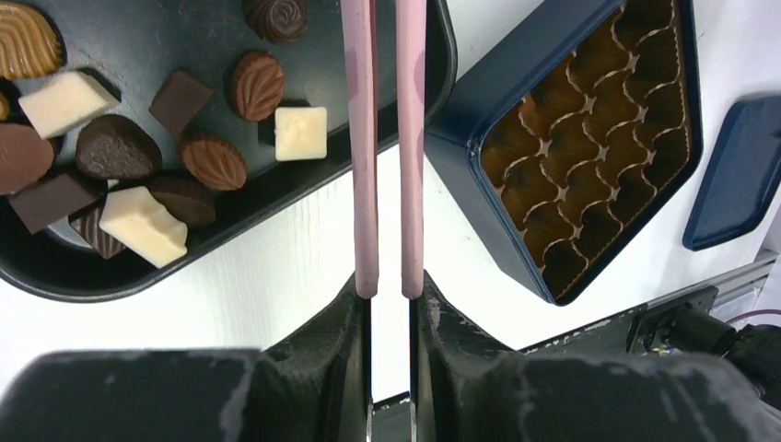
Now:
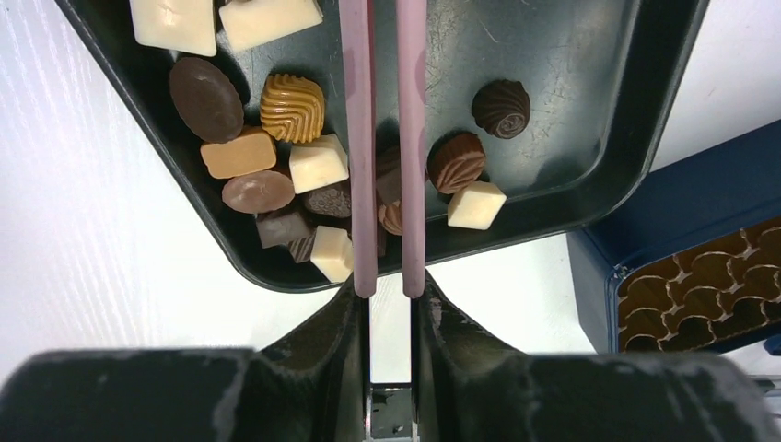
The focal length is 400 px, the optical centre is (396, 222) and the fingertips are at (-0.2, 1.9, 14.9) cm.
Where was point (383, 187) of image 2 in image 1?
[163, 114]
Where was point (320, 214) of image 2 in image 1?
[105, 177]
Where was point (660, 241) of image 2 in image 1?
[496, 103]
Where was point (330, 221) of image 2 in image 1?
[122, 184]
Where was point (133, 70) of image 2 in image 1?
out of view
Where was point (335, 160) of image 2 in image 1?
[81, 86]
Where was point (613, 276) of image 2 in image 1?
[471, 154]
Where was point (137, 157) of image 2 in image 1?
out of view
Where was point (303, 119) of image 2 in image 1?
[14, 41]
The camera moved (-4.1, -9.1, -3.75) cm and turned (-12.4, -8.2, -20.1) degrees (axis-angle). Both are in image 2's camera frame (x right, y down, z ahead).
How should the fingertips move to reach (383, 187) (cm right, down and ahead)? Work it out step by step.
Same point in image 1: (163, 114)
Lens distortion: small
With the camera's turn undone = (163, 114) rotated by (12.4, 8.2, 20.1) degrees = (281, -44)
Shift in y = -44 - 187 = -231 px
Pixels from centre = -44 - 222 = -266 px
Depth = (focal length * move down - pixels from centre * move ahead) / shift = (400 * (-9.1) - (-266) * (-3.75)) / (-231) = (-3640 - 997.5) / (-231) = -4637.5 / (-231) = 20.1 cm
Right of the camera = (x - centre x) * depth / focal length = (383 - 396) * 20.1 / 400 = -0.7 cm
Down from the camera = (y - centre y) * depth / focal length = (187 - 222) * 20.1 / 400 = -1.8 cm
From the fingertips = (right, down, depth) - fingertips = (-0.7, -1.8, 20.1) - (-0.2, 1.9, 14.9) = (-0.5, -3.7, 5.2) cm
Would closing now pinch that exact spot? no
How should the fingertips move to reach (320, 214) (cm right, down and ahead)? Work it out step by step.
Same point in image 1: (105, 177)
Lens distortion: small
With the camera's turn undone = (105, 177) rotated by (12.4, 8.2, 20.1) degrees = (213, 7)
Shift in y = 7 - 214 = -207 px
Pixels from centre = 7 - 222 = -215 px
Depth = (focal length * move down - pixels from centre * move ahead) / shift = (400 * (-9.1) - (-215) * (-3.75)) / (-207) = (-3640 - 806.25) / (-207) = -4446.25 / (-207) = 21.5 cm
Right of the camera = (x - centre x) * depth / focal length = (320 - 396) * 21.5 / 400 = -4.1 cm
Down from the camera = (y - centre y) * depth / focal length = (214 - 222) * 21.5 / 400 = -0.4 cm
From the fingertips = (right, down, depth) - fingertips = (-4.1, -0.4, 21.5) - (-0.2, 1.9, 14.9) = (-3.9, -2.3, 6.6) cm
Would closing now pinch that exact spot? no
